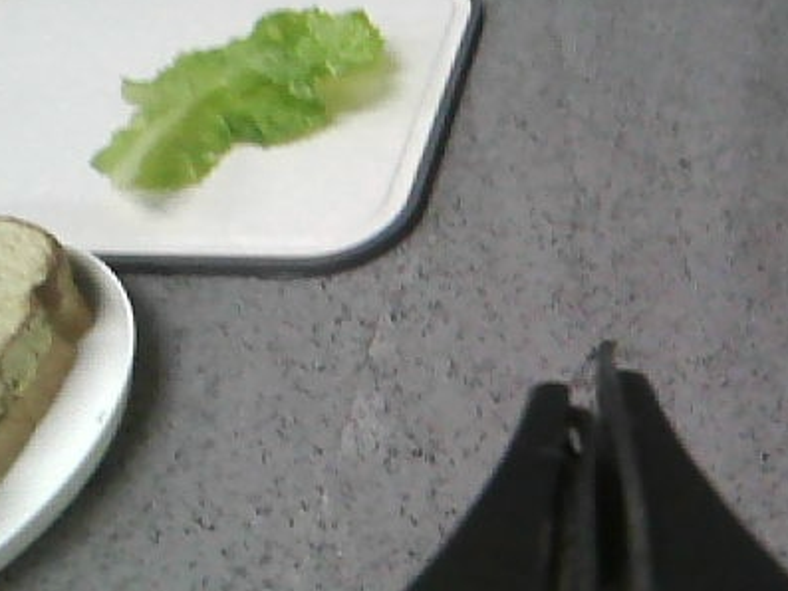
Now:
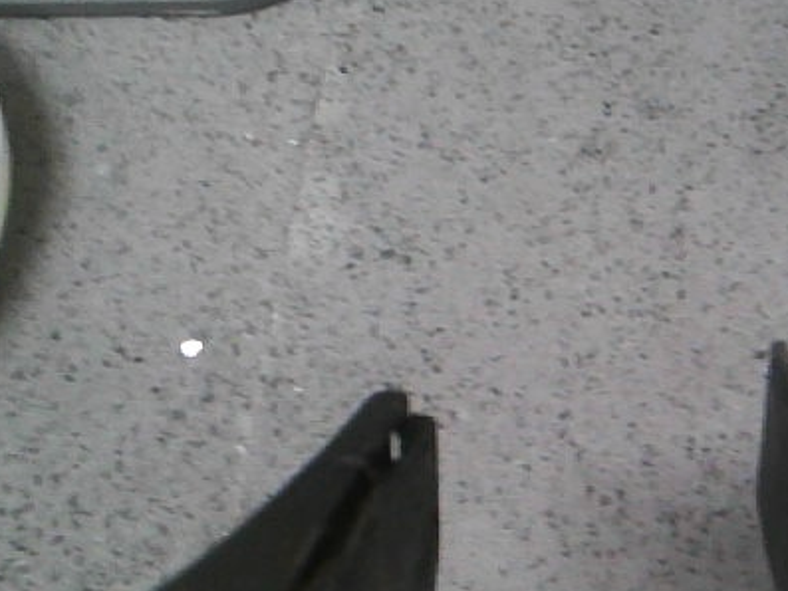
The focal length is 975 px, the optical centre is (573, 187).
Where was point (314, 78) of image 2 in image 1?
[371, 323]
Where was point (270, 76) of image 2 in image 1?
[337, 321]
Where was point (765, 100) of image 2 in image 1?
[713, 349]
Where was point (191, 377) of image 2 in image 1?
[253, 542]
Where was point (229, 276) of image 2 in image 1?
[291, 466]
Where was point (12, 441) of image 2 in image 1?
[103, 588]
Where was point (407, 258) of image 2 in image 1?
[432, 457]
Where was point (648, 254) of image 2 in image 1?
hidden
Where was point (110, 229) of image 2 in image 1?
[200, 429]
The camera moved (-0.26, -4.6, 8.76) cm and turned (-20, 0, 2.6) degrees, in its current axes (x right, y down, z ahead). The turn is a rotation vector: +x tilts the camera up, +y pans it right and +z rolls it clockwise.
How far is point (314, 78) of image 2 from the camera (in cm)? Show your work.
Same point in image 1: (371, 323)
Lens distortion: small
Without the rotation = (371, 323) rotated by (20, 0, -2.6) degrees = (367, -12)
Disparity in y = -12 − 78 = -90 px
Pixels from centre = -12 − 187 = -199 px
Depth = (focal length × move down − pixels from centre × move ahead) / disparity = (975 × (-4.6) − (-199) × 8.76) / (-90) = (-4485 − (-1743.24)) / (-90) = -2741.76 / (-90) = 30.5 cm
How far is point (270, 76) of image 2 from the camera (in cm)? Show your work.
Same point in image 1: (337, 321)
Lens distortion: small
Without the rotation = (337, 321) rotated by (20, 0, -2.6) degrees = (333, -12)
Disparity in y = -12 − 76 = -88 px
Pixels from centre = -12 − 187 = -199 px
Depth = (focal length × move down − pixels from centre × move ahead) / disparity = (975 × (-4.6) − (-199) × 8.76) / (-88) = (-4485 − (-1743.24)) / (-88) = -2741.76 / (-88) = 31.2 cm
